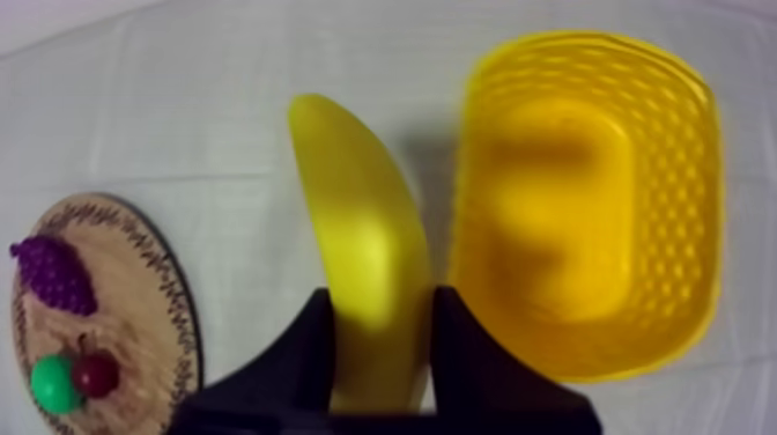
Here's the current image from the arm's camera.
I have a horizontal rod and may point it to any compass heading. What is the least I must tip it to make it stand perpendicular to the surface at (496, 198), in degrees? 79°
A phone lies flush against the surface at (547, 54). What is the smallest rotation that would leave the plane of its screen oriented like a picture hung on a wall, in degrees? 3°
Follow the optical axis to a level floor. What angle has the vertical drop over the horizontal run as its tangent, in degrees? 81°
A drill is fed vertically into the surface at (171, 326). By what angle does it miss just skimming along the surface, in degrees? 81°
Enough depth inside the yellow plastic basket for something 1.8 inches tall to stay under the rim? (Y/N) Y
